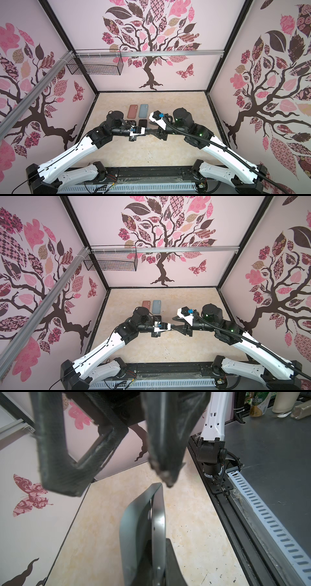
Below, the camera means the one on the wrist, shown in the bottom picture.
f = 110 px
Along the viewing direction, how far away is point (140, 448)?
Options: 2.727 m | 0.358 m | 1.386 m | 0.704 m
0.704 m
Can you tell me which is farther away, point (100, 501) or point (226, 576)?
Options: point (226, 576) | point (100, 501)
point (100, 501)
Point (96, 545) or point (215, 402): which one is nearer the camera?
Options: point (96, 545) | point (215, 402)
point (215, 402)
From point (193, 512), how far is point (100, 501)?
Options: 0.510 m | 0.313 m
0.510 m
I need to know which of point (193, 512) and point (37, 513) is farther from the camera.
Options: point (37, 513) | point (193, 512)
point (37, 513)
